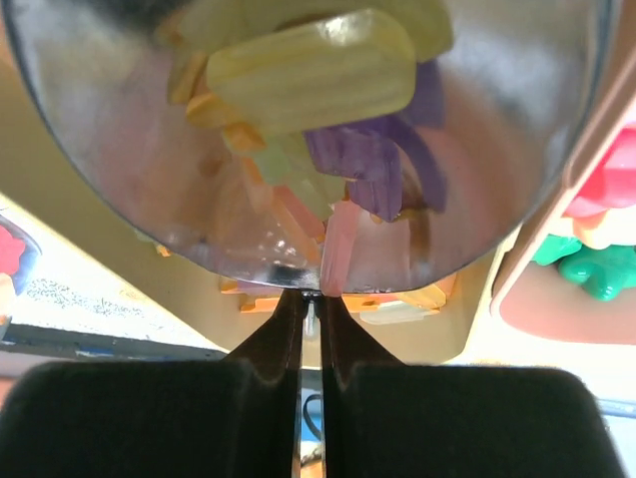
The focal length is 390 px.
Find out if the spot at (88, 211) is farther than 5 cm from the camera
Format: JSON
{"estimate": true}
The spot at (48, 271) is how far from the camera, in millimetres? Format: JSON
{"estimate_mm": 224}
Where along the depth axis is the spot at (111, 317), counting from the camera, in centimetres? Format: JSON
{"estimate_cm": 28.9}
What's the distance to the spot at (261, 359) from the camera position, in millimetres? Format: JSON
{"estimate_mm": 78}
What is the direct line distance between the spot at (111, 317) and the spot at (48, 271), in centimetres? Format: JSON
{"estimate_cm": 7.6}
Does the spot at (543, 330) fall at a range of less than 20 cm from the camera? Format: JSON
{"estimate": true}
